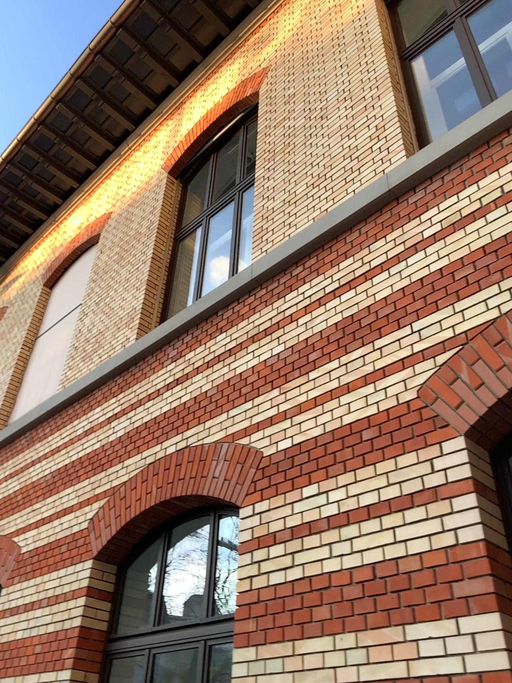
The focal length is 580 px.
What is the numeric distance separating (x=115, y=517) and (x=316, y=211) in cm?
290

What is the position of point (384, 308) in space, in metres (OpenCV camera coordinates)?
(0.79, -0.20, 3.57)

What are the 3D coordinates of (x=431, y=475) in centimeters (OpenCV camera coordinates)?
(85, 65, 283)

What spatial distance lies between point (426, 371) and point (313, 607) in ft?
4.41

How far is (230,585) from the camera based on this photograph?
3421mm

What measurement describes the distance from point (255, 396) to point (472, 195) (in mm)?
1899

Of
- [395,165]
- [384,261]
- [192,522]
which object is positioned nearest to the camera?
[384,261]

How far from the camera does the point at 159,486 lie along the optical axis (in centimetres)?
444

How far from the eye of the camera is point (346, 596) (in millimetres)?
2839

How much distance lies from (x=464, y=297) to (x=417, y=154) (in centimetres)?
119

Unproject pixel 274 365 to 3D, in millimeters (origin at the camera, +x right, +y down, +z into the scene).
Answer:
(132, 170, 4069)

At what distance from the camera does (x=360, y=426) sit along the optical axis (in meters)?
3.29

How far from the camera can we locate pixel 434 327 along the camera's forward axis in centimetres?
323

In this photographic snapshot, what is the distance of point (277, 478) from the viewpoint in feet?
11.6

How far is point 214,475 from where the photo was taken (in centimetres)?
401

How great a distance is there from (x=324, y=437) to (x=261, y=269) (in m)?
1.71

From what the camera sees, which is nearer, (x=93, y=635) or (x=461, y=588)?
(x=461, y=588)

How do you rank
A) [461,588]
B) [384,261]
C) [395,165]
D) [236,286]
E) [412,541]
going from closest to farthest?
1. [461,588]
2. [412,541]
3. [384,261]
4. [395,165]
5. [236,286]

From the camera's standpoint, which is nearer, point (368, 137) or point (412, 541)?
point (412, 541)

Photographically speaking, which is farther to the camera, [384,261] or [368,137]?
[368,137]

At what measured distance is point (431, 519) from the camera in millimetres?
2732

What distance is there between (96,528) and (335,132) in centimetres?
383

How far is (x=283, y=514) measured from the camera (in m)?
3.38
